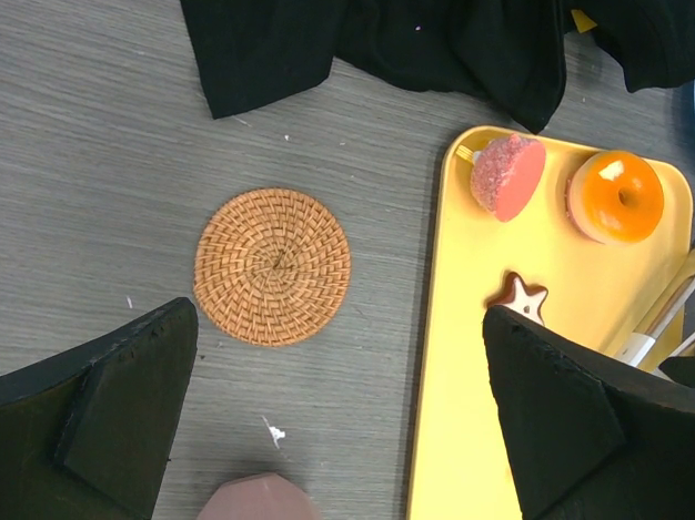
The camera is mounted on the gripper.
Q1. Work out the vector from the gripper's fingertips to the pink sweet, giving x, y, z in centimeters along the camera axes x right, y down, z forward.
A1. 10.4, -7.6, 14.5

